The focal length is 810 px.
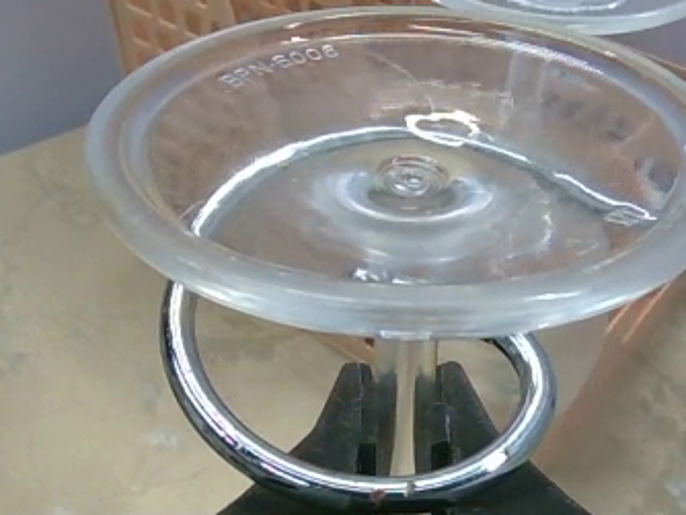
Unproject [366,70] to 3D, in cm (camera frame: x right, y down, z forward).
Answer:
(0.3, -2.4, 10.7)

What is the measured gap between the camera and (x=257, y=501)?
0.09 metres

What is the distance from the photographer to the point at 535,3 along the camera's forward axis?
0.13 metres

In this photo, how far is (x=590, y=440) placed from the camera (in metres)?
0.46

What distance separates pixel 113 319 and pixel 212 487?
0.490 feet

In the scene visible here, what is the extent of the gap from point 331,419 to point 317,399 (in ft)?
1.26

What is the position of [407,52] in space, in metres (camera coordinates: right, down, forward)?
(0.009, -0.027, 0.109)

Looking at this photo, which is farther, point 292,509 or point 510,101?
point 510,101

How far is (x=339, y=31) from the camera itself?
0.11 meters

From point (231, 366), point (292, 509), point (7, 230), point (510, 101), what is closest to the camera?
point (292, 509)

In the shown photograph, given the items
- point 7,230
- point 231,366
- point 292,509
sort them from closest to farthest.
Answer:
point 292,509 → point 231,366 → point 7,230

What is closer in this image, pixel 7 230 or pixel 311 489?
pixel 311 489

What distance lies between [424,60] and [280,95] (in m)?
0.02

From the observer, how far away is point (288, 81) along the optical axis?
104mm

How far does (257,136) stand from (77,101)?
68.2 centimetres

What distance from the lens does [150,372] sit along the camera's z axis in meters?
0.51

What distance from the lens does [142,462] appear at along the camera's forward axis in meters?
0.46

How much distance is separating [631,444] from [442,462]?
406 millimetres

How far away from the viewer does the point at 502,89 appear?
104 mm

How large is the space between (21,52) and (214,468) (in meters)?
0.41

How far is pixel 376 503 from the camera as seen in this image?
0.08 metres

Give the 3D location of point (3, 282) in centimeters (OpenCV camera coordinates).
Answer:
(-23.1, 1.7, 56.9)
